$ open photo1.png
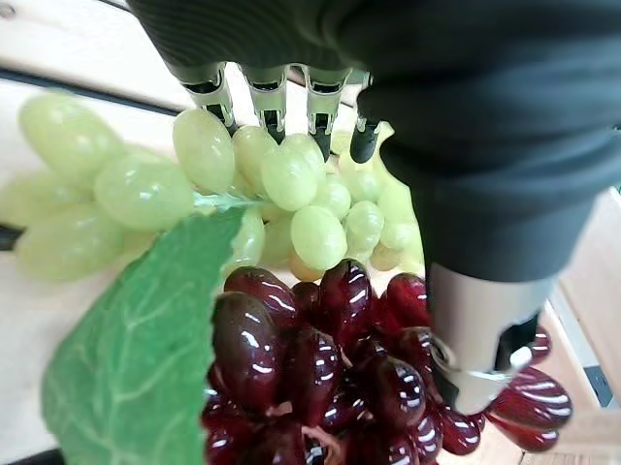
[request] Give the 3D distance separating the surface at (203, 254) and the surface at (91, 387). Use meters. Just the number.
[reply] 0.044
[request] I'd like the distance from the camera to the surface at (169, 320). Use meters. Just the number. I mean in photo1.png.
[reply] 0.083
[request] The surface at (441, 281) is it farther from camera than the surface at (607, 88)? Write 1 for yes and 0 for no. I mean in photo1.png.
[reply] 1
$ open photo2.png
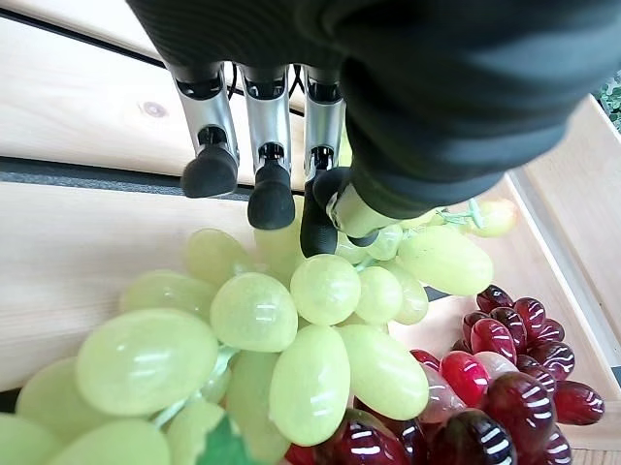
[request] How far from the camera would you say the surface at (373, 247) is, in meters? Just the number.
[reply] 0.130
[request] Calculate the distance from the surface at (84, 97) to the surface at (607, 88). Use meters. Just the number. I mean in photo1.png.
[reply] 0.187
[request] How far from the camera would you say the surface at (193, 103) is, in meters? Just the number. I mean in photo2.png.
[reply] 0.107
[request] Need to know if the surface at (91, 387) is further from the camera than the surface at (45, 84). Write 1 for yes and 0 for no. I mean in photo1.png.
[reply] 0
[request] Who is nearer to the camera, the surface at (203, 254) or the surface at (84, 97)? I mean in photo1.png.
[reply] surface at (203, 254)
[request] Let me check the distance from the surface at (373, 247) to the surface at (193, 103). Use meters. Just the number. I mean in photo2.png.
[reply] 0.088
